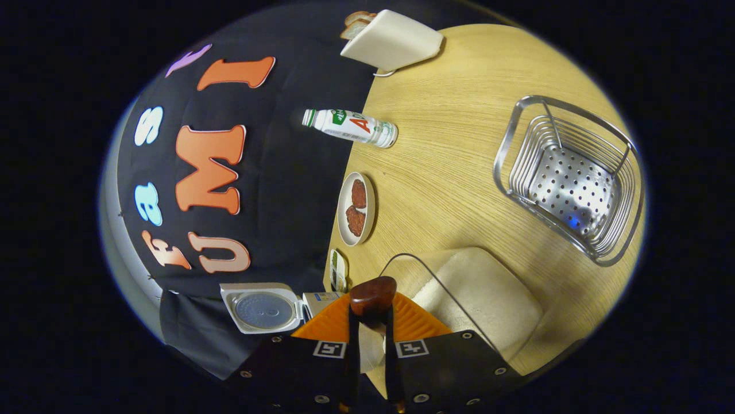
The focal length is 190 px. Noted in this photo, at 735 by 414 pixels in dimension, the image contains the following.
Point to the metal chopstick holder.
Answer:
[568, 178]

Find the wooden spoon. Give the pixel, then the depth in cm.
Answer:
(373, 294), 10.3 cm

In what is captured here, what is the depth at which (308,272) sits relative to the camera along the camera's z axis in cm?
91.0

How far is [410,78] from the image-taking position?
300mm

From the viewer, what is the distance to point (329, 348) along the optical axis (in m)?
0.060

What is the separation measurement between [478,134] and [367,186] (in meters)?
0.262

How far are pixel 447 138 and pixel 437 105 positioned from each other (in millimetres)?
78

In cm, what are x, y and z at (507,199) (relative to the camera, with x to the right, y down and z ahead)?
(14.8, -1.4, 15.5)

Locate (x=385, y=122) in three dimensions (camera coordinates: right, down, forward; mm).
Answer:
(32, -205, 334)

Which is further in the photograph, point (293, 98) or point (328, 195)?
point (328, 195)

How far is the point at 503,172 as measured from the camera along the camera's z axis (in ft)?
0.519

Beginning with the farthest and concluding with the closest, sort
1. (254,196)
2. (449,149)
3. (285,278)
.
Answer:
(285,278)
(254,196)
(449,149)

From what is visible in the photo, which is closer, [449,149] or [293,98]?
[449,149]

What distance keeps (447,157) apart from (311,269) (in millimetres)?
905

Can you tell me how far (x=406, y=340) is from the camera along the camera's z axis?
0.236 feet

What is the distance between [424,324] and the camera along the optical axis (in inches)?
3.41

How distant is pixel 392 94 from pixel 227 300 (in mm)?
739

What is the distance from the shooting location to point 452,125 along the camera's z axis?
0.223 m

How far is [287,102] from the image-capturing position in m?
0.467
